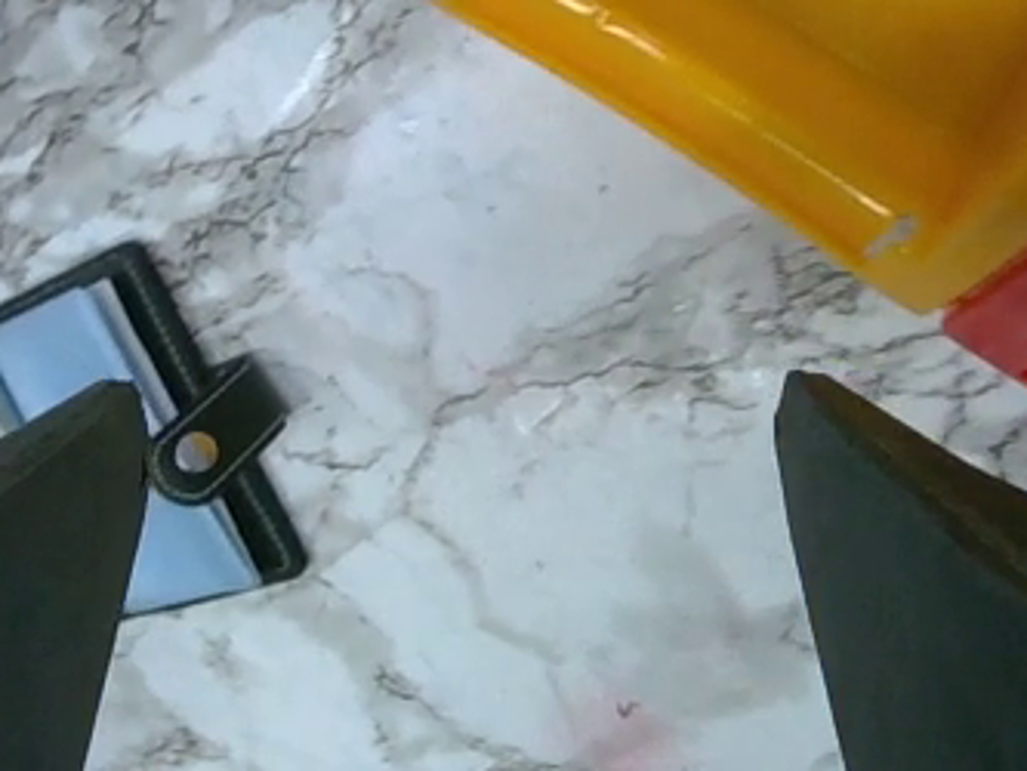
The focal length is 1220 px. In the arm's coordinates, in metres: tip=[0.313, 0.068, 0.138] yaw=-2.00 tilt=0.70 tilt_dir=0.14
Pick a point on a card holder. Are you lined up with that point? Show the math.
Card holder: at (90, 325)
Where the gripper would land, going straight down: (717, 173)
Error right in the picture ≈ -0.166 m
Error up in the picture ≈ -0.054 m
Picture right, in the arm's axes = (cos(yaw), sin(yaw)) = (cos(-2.00), sin(-2.00)) = (-0.416, -0.909)
Picture up, in the arm's axes = (-sin(yaw), cos(yaw)) = (0.909, -0.416)
Move = error right * picture right + error up * picture up = -0.166 * (-0.416, -0.909) + (-0.054) * (0.909, -0.416) = (0.020, 0.173) m
New position = tip + move = (0.313, 0.068) + (0.020, 0.173) = (0.333, 0.241) m
Length of the move = sqrt(0.020^2 + 0.173^2) = 0.174 m
Lined up (within 0.02 m)? 0.174 >= 0.02, so no
